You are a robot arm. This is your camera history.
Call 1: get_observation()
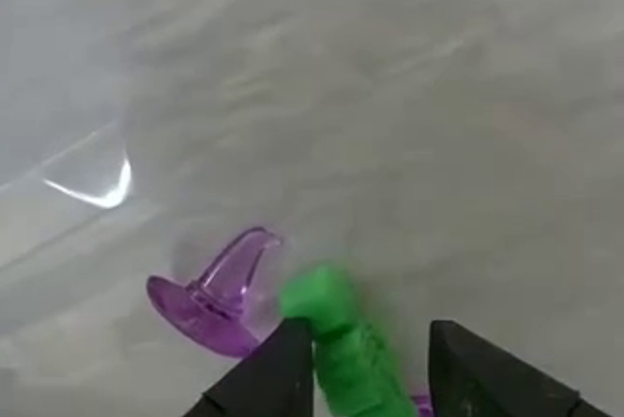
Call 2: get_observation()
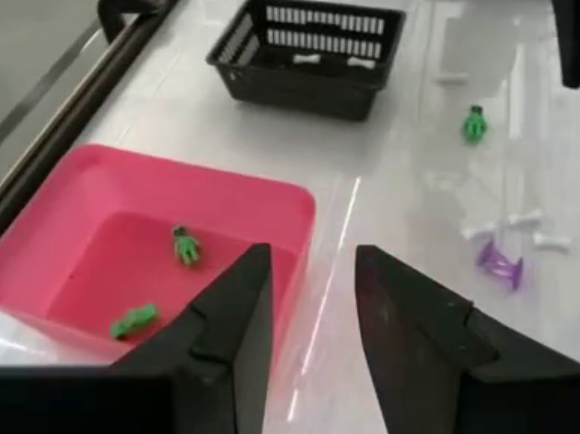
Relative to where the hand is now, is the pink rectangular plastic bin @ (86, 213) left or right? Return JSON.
{"estimate": "left"}
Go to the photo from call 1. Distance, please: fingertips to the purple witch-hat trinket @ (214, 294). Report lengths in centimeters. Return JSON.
{"estimate_cm": 3}
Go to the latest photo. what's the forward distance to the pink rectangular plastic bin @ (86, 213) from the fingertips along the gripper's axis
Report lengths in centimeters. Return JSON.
{"estimate_cm": 24}
